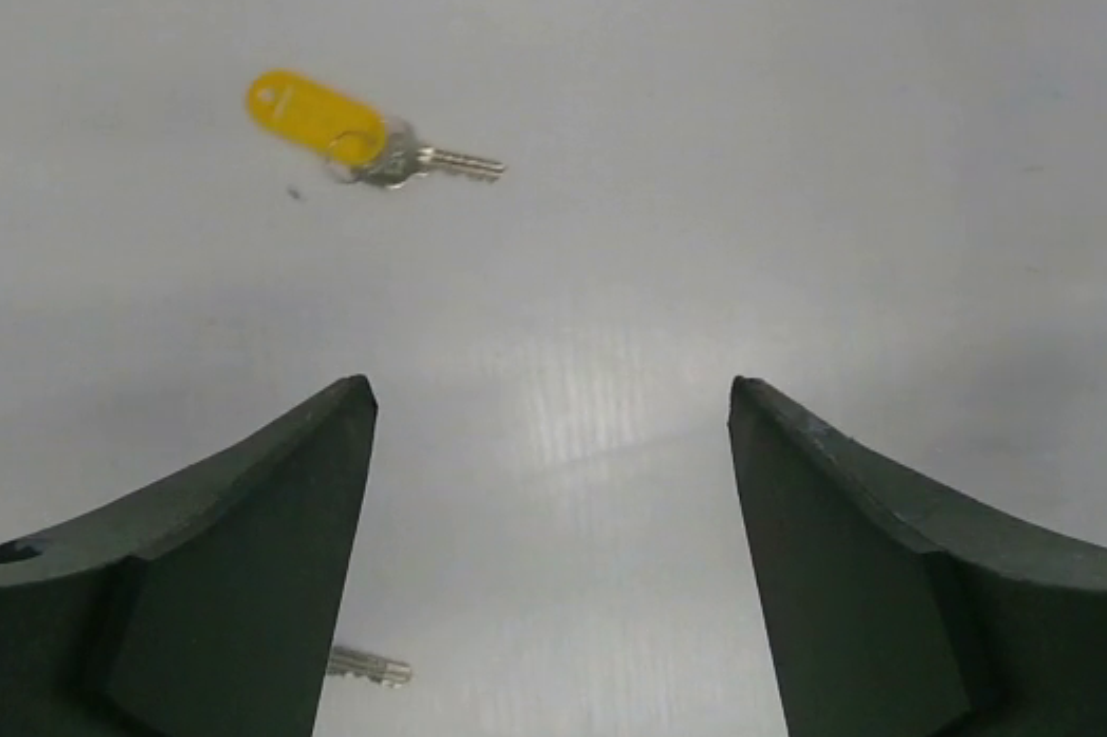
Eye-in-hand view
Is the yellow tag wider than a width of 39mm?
No
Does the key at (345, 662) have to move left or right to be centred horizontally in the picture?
right
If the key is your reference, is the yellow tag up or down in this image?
up
